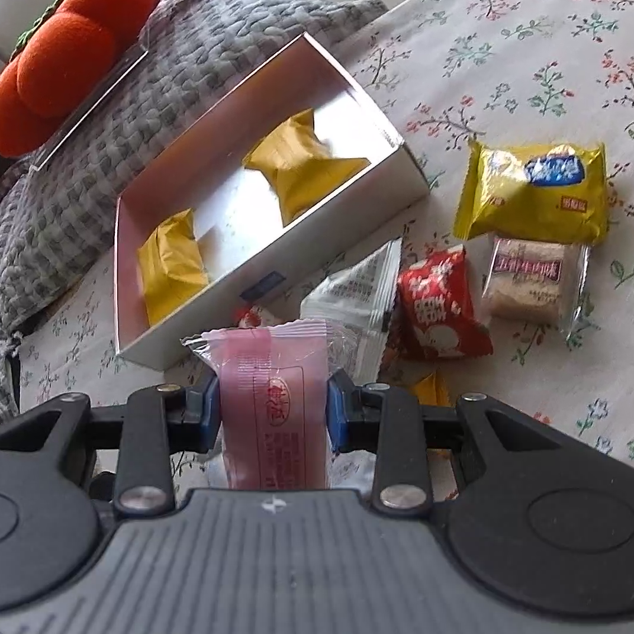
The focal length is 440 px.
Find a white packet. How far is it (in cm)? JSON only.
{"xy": [356, 298], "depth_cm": 20.2}
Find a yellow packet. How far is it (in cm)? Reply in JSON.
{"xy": [527, 191], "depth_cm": 19.2}
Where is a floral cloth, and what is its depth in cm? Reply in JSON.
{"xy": [530, 44], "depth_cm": 25.7}
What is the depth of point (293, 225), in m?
0.254
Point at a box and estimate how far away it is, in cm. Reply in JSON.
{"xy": [254, 258], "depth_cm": 26.6}
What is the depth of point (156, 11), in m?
0.593
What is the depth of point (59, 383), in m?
0.429
